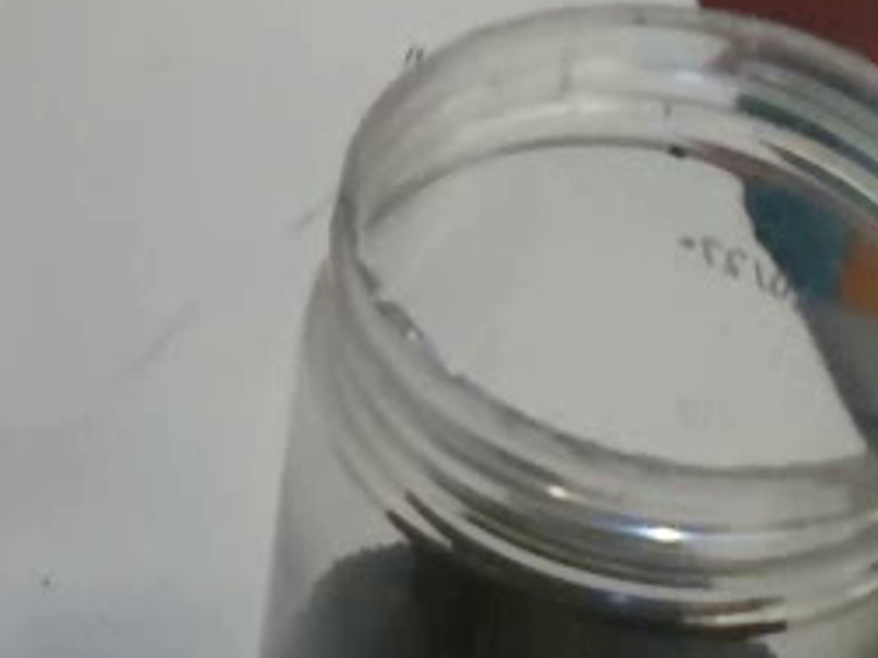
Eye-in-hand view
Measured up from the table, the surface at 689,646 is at 15.9 centimeters.
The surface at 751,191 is 17.3 centimeters above the table.
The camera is 31.1 centimeters above the table.
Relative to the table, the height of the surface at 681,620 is 16.2 centimeters.
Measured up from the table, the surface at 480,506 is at 17.0 centimeters.
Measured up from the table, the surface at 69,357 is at 0.0 centimeters.
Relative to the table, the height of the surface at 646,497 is 17.6 centimeters.
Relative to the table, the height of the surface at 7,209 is 0.0 centimeters.
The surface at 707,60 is 18.2 centimeters above the table.
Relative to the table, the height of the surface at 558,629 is 15.9 centimeters.
